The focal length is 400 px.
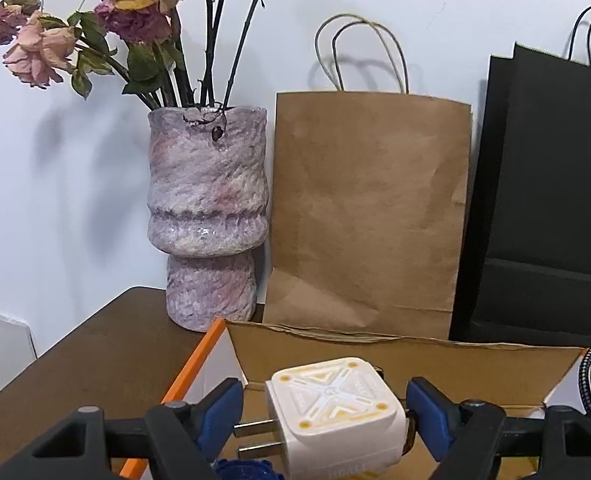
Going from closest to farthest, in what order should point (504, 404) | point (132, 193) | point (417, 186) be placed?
point (504, 404), point (417, 186), point (132, 193)

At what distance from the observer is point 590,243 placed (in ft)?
0.955

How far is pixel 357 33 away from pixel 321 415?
1.338 ft

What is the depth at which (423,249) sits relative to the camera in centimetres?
37.3

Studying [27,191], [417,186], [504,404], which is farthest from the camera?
[27,191]

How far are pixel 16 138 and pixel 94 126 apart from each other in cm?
20.4

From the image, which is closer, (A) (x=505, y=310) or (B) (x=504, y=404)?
(B) (x=504, y=404)

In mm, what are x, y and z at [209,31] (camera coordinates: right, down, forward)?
(-75, -178, 299)

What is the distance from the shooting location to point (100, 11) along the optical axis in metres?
0.248

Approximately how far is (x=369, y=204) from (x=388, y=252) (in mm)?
51

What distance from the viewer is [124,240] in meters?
0.549

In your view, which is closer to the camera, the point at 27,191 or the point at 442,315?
the point at 442,315

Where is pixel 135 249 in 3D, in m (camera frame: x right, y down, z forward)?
(-0.234, 0.009, 0.547)

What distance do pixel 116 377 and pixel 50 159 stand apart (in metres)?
0.411

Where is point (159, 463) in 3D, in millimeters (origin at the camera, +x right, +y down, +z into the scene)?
(-28, 43, 66)

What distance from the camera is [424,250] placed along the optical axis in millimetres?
373

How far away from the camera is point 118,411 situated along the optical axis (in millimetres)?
288

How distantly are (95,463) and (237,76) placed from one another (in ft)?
1.476

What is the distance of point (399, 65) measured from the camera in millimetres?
397

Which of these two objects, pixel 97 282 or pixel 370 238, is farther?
pixel 97 282

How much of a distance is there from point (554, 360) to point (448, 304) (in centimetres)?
12.5

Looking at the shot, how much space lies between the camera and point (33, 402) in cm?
28.1

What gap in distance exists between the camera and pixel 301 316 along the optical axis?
419 mm
